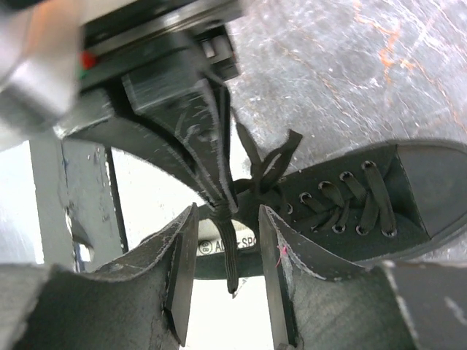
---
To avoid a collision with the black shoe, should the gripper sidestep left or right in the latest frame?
left
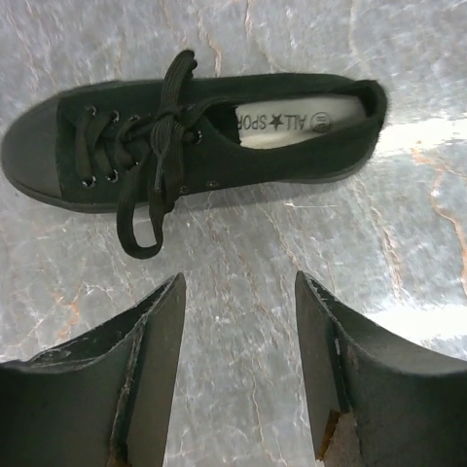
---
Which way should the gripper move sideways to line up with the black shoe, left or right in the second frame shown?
left
